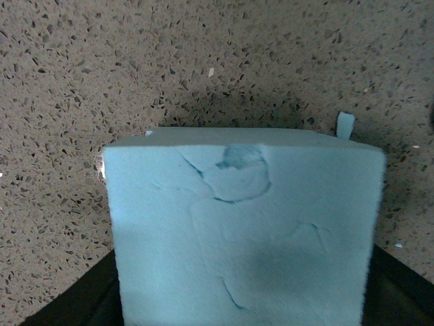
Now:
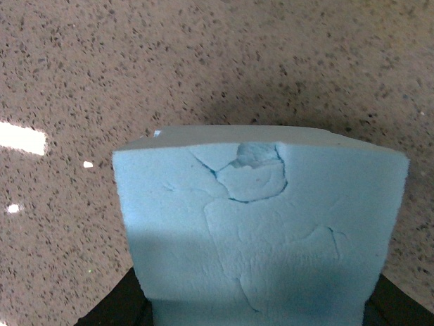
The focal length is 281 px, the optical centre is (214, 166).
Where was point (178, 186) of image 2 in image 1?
moved
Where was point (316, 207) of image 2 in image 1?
moved
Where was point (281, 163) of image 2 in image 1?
moved
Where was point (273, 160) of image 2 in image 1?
moved
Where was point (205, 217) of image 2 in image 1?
moved
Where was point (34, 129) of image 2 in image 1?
out of view
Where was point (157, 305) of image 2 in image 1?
on the gripper
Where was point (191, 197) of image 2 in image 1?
moved
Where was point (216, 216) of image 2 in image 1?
moved
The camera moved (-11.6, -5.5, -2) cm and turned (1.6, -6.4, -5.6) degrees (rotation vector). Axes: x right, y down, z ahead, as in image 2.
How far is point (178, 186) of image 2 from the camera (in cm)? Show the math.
Match in image 1: it moved, so can't triangulate
Estimated depth ≈ 6.0 cm
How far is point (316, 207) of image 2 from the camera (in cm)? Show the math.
Match in image 1: it moved, so can't triangulate
Estimated depth ≈ 5.8 cm
